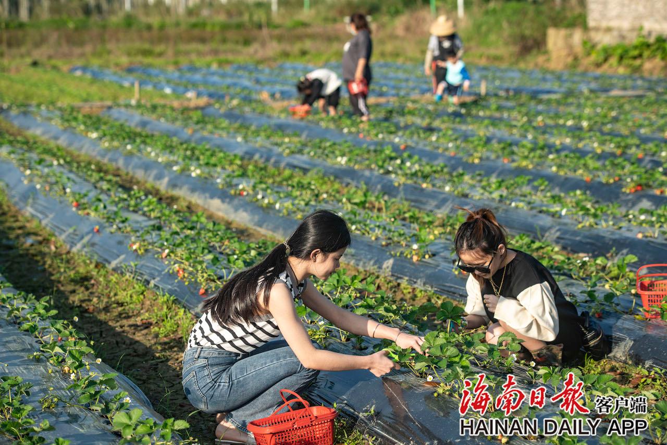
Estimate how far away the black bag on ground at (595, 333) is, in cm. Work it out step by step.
Opposite edges: (581, 313), (605, 357)
Actual span ≈ 28.8 cm
Span in the image = √((605 − 581)² + (357 − 313)²) = 50 px
Focal length ≈ 690 px
Distance = focal length × actual span ÷ span in the image = 690 × 28.8 ÷ 50 = 397.4 cm
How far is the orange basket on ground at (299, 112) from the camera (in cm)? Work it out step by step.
Opposite edges: (289, 110), (310, 108)
Actual span ≈ 38.7 cm
Span in the image = √((310 − 289)² + (110 − 108)²) = 21 px
Distance = focal length × actual span ÷ span in the image = 690 × 38.7 ÷ 21 = 1271.6 cm
